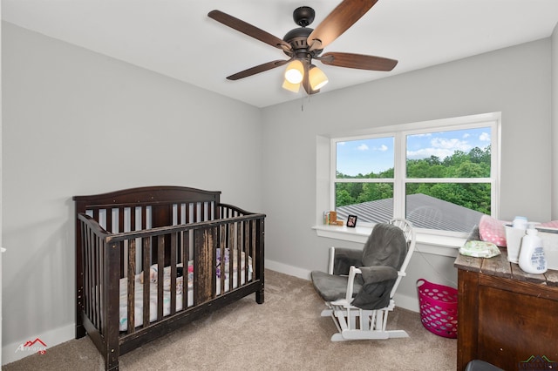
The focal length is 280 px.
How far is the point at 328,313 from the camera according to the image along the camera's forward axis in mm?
2514

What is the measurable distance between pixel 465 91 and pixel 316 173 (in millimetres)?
1643

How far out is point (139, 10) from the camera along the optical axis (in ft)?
5.91

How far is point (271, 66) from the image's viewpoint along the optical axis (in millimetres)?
1857

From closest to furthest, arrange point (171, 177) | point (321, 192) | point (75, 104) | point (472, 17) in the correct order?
point (472, 17)
point (75, 104)
point (171, 177)
point (321, 192)

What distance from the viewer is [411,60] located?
2.46 meters

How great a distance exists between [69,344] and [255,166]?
256cm

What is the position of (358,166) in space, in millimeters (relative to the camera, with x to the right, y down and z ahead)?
(956, -225, 3400)

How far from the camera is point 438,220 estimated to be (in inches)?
113

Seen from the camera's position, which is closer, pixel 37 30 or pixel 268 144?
pixel 37 30

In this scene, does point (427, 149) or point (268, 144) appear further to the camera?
point (268, 144)

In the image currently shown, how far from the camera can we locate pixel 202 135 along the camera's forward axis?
10.4 feet

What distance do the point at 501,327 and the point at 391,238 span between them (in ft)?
3.44

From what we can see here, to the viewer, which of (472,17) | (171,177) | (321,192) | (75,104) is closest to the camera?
(472,17)

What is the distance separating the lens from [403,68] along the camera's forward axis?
8.57ft

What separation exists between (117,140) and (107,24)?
0.91 m

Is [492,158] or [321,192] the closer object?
[492,158]

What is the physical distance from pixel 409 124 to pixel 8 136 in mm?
3252

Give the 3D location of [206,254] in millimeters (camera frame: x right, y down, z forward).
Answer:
(-582, 554, 2268)

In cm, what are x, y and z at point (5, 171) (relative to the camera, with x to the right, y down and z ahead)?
(-186, -10, 193)

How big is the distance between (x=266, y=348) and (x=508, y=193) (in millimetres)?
2230

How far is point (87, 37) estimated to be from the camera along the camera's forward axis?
2.12 m

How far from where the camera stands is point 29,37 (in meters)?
2.01
